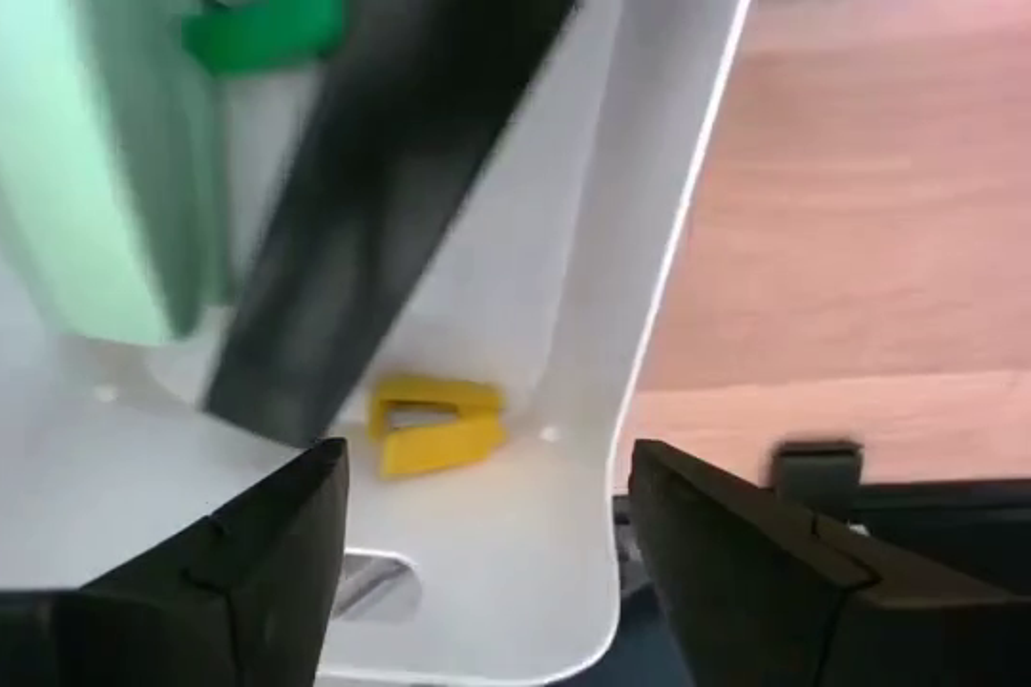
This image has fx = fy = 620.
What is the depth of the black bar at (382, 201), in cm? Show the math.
Physical size ≈ 3.2 cm
Edges: (296, 152), (443, 235)
Apparent size = √((443 - 296)² + (235 - 152)²) = 169 px
Distance = focal length · physical size / apparent size = 620 · 3.2 / 169 = 11.7 cm
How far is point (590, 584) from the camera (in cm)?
14.4
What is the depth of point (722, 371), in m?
0.187
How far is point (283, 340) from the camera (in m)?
0.141
